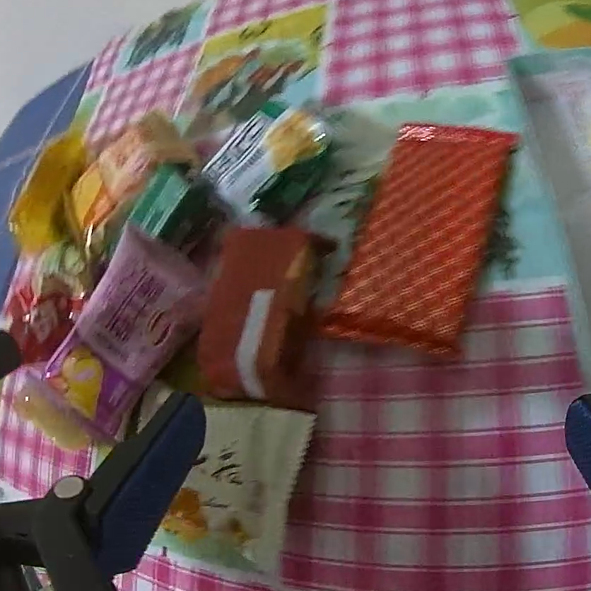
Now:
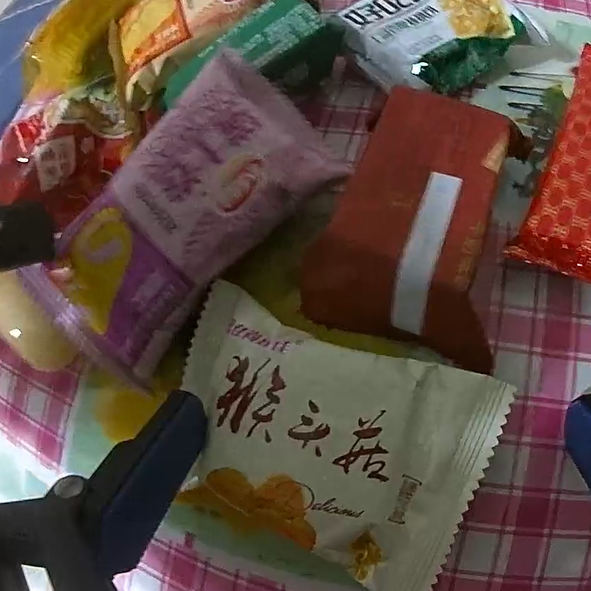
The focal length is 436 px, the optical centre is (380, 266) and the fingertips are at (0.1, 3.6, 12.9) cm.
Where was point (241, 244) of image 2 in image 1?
[164, 360]
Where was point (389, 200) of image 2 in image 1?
[230, 318]
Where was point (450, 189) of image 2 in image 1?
[266, 299]
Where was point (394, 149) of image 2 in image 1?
[231, 281]
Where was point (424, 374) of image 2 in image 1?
[259, 415]
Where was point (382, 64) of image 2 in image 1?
[233, 206]
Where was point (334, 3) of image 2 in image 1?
[214, 146]
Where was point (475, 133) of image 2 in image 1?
[282, 253]
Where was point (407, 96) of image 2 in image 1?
[239, 237]
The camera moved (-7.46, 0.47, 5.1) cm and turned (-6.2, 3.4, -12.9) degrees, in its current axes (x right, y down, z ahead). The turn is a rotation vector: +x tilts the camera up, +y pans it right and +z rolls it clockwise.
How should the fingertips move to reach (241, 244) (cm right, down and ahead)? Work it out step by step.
In image 1: (164, 360)
Lens distortion: too large to triangulate
Depth by eye ≈ 11.9 cm
Right of the camera = (x − centre x) × depth / focal length = (241 − 380) × 11.9 / 436 = -3.8 cm
Down from the camera = (y − centre y) × depth / focal length = (244 − 266) × 11.9 / 436 = -0.6 cm
From the fingertips = (right, down, depth) − fingertips = (-3.8, -0.6, 11.9) − (0.1, 3.6, 12.9) = (-3.9, -4.2, -1.0) cm
Between the fingers? no
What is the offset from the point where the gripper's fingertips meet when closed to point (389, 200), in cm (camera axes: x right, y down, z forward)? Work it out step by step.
In image 1: (230, 318)
Lens distortion: small
Without the rotation = (230, 318) rotated by (6.2, -3.4, 12.9) degrees = (198, 233)
Shift in x = 198 − 389 = -191 px
Pixels from centre = 198 − 380 = -182 px
Depth = (focal length × move right − pixels from centre × move ahead) / shift = (436 × (-7.46) − (-182) × 5.1) / (-191) = (-3252.56 − (-928.2)) / (-191) = -2324.36 / (-191) = 12.2 cm
Right of the camera = (x − centre x) × depth / focal length = (389 − 380) × 12.2 / 436 = 0.3 cm
Down from the camera = (y − centre y) × depth / focal length = (200 − 266) × 12.2 / 436 = -1.8 cm
From the fingertips = (right, down, depth) − fingertips = (0.3, -1.8, 12.2) − (0.1, 3.6, 12.9) = (0.2, -5.4, -0.7) cm
Between the fingers? no
